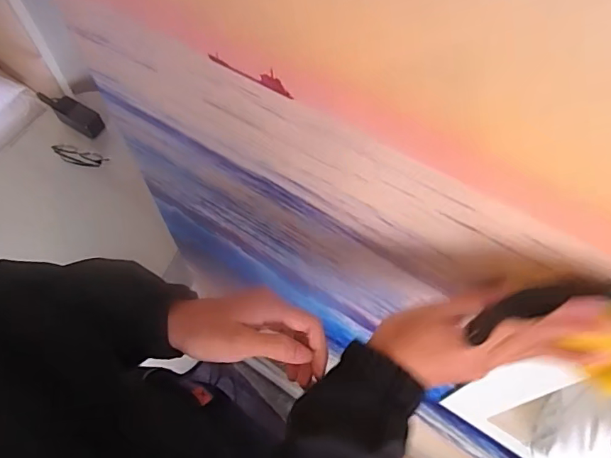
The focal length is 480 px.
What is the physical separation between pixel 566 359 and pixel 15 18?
1.230 metres

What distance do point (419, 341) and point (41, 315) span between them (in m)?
0.283

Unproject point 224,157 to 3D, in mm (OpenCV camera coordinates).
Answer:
(-84, -74, 494)

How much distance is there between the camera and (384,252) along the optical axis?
0.457m

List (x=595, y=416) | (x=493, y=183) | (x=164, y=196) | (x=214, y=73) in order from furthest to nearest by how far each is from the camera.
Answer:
(x=164, y=196) > (x=595, y=416) > (x=214, y=73) > (x=493, y=183)

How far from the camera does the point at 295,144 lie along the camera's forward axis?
0.400m

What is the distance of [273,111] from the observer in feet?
1.250

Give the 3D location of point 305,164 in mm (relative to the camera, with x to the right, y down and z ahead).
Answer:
(0, -55, 413)

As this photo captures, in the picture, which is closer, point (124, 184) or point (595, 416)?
point (595, 416)

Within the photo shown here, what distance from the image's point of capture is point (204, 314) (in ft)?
1.224

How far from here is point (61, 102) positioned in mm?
1169

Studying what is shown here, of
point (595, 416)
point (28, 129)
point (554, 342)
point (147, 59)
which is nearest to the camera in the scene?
point (554, 342)

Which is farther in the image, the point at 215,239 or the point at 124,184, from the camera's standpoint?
the point at 124,184

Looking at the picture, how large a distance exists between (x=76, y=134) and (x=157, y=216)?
12.18 inches

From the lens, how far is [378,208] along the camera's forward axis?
404 millimetres

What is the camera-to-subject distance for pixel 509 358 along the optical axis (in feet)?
1.172

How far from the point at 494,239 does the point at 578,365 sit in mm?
112

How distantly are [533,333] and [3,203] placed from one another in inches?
51.93

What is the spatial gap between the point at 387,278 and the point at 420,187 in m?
0.170

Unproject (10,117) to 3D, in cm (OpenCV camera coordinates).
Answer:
(-77.9, -29.5, 122.3)

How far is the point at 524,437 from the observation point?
2.021ft

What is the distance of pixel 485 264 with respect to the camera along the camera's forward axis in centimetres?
37.7

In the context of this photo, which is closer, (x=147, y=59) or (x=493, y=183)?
(x=493, y=183)
